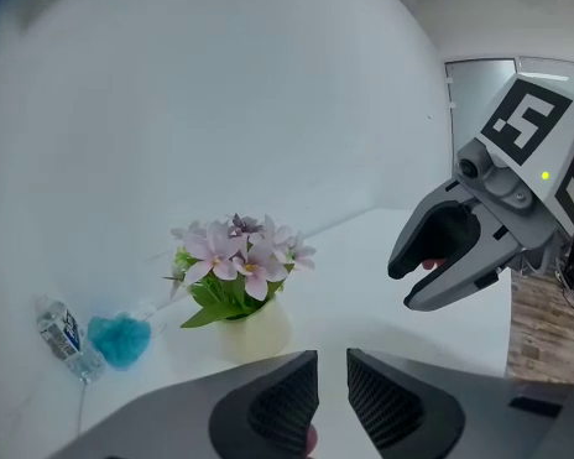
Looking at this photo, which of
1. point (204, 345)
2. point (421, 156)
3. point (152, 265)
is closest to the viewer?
point (204, 345)

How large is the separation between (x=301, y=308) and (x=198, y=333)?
20.1 centimetres

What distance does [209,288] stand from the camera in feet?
0.730

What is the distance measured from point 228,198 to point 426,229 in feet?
1.522

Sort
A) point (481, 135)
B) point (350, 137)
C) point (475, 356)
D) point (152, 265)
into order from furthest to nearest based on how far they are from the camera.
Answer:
point (350, 137)
point (152, 265)
point (475, 356)
point (481, 135)

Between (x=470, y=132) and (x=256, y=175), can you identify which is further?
(x=470, y=132)

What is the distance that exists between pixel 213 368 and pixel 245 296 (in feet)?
0.466

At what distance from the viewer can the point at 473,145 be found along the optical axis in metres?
0.087

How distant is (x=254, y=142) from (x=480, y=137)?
510 millimetres

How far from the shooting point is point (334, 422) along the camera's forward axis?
128mm

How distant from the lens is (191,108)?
0.408m

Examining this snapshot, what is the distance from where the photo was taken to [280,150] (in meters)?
0.553

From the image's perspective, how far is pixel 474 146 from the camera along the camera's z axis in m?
0.086

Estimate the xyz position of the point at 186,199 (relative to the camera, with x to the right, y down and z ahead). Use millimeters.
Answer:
(-245, -75, 446)

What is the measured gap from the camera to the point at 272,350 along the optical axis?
0.759 feet

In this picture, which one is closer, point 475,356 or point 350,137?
point 475,356

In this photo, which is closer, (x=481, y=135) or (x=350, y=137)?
(x=481, y=135)

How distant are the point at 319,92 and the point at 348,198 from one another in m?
0.413

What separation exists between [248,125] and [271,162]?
12.1 centimetres

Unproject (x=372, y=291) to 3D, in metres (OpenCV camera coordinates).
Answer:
(0.158, 0.115, 0.310)

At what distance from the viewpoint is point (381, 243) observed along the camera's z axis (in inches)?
19.32

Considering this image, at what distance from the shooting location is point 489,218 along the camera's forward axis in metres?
0.081

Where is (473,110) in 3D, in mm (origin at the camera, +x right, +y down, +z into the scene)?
(1935, -1432, 1283)
